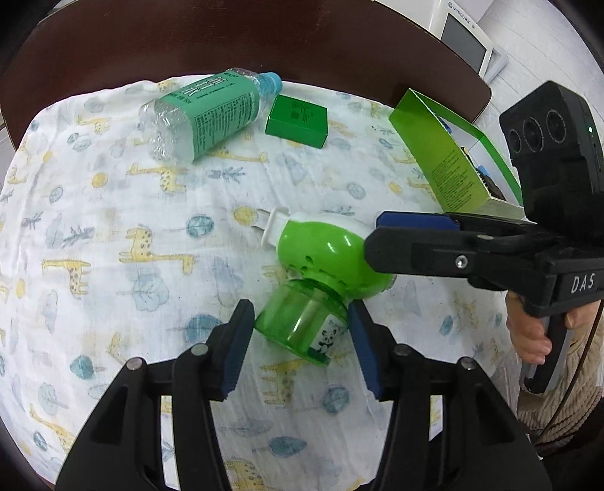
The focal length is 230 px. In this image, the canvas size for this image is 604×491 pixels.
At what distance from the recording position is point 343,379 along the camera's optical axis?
12.8 centimetres

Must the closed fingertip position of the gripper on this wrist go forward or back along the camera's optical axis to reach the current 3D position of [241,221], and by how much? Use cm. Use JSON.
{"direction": "forward", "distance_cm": 2.7}

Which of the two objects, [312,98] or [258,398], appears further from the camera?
[312,98]

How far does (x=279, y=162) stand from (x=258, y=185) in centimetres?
3.6

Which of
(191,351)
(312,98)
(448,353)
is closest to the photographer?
(191,351)

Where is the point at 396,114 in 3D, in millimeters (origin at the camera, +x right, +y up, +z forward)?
(146, 208, 298)

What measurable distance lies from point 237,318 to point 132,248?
3.67 inches

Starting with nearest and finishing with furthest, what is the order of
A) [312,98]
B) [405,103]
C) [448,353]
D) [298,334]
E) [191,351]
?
[191,351], [298,334], [448,353], [312,98], [405,103]

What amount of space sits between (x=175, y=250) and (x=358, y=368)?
0.142m

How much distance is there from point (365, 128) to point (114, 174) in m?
0.292

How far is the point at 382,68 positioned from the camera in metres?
0.234

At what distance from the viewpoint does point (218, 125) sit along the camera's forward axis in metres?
0.153

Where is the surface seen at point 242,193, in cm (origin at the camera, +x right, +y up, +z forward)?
(-4.6, 4.1, 16.9)

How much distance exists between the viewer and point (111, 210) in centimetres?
12.8

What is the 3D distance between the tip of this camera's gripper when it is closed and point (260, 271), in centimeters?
3.7

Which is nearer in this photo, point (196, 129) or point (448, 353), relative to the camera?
point (196, 129)

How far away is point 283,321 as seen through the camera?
0.104m

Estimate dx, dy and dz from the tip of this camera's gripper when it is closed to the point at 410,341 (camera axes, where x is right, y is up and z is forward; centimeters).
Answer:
(8.4, -3.9, 2.5)

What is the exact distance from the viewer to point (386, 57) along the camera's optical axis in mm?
216

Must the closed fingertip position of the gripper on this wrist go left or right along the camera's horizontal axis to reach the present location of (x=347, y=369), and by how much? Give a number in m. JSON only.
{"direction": "right", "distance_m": 0.029}

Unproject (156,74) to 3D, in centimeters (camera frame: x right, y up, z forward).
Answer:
(-16.1, 18.9, 16.0)

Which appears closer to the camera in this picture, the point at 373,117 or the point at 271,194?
the point at 271,194

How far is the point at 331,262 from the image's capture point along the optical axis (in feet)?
0.377

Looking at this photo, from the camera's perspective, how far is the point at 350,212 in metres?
0.194

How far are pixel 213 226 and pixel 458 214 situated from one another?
0.173m

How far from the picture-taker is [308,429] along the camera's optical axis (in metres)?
0.108

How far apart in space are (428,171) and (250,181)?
0.760 ft
